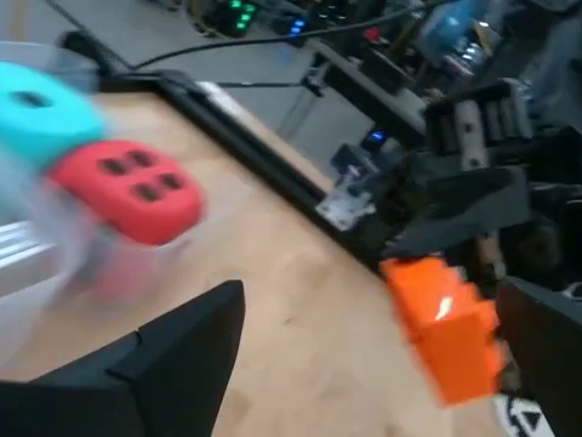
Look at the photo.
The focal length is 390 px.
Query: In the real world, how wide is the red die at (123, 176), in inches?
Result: 3.1
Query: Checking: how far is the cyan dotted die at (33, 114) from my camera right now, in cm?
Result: 23.2
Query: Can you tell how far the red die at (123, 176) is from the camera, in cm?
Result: 23.9
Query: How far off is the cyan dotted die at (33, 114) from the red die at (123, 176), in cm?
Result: 6.3
